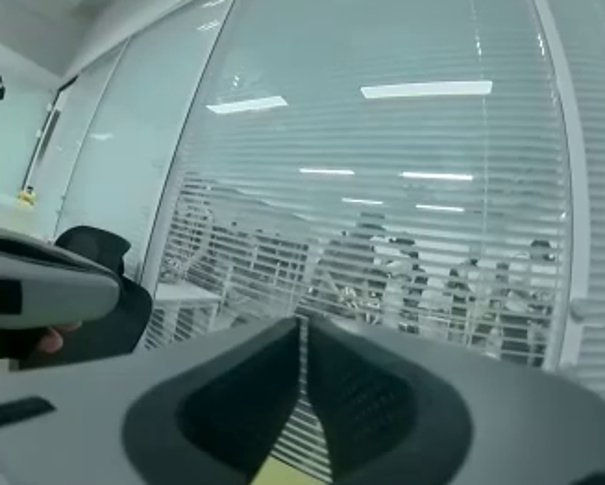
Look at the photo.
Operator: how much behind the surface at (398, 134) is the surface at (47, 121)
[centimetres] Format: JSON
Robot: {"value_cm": 185.4}
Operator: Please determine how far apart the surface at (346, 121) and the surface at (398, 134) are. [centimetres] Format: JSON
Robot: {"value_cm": 12.9}
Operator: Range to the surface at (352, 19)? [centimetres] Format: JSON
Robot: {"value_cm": 61.0}
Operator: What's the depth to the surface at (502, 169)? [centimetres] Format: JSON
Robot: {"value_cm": 43.0}
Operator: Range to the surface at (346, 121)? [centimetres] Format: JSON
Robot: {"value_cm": 59.2}
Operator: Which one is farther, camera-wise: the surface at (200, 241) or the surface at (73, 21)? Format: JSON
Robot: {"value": "surface at (73, 21)"}
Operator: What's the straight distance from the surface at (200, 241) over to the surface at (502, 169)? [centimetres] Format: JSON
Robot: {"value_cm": 75.0}
